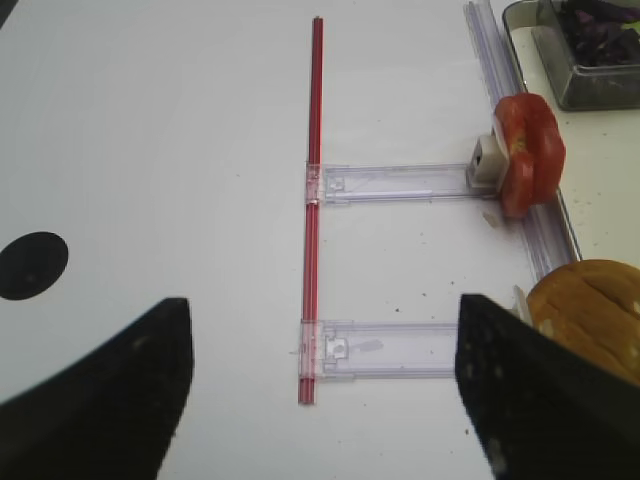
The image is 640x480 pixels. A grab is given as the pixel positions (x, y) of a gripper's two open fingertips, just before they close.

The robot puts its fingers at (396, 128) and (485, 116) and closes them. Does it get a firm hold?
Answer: No

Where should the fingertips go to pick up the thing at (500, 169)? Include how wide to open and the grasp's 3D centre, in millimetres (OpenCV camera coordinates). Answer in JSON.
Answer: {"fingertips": [[465, 167], [562, 131]], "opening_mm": 81, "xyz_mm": [143, -50, 365]}

